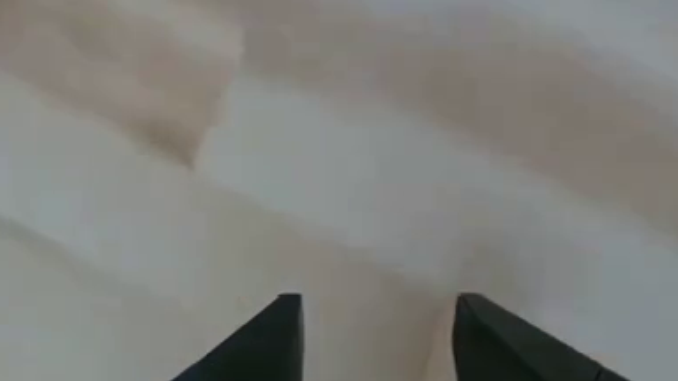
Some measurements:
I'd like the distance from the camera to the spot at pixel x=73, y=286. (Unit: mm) It's roughly 189 millimeters from the lens.
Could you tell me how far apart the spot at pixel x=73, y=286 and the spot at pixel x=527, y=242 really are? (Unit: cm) I'd say 14.7 centimeters.
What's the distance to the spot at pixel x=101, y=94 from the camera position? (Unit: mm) It's about 182 millimeters away.
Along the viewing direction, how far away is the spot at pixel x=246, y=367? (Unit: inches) The spot at pixel x=246, y=367 sits about 2.9 inches away.
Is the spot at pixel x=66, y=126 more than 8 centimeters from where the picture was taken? yes
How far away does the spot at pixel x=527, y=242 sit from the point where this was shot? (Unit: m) About 0.177 meters.
